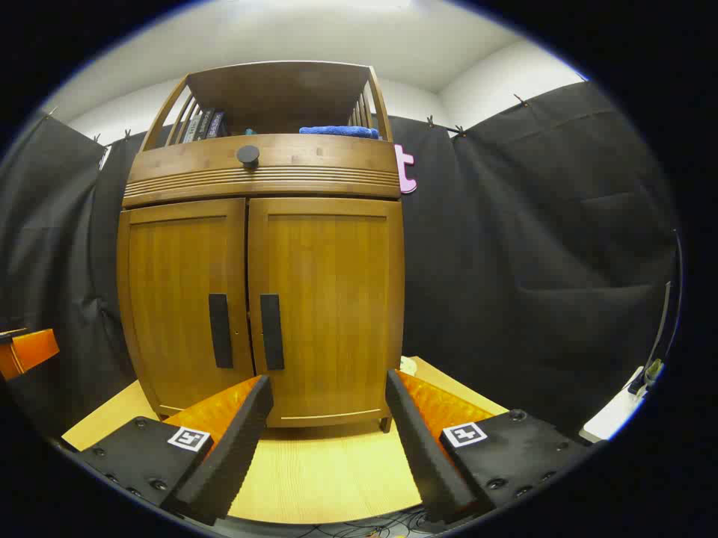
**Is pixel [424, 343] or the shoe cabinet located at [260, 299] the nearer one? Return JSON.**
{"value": "shoe cabinet located at [260, 299]"}

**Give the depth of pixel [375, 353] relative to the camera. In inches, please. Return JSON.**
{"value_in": 17.5}

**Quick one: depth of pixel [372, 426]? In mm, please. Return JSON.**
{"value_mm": 530}

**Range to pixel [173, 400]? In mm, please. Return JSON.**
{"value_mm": 330}

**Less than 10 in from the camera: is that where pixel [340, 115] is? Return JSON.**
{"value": false}

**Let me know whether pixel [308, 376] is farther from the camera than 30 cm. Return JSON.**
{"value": true}

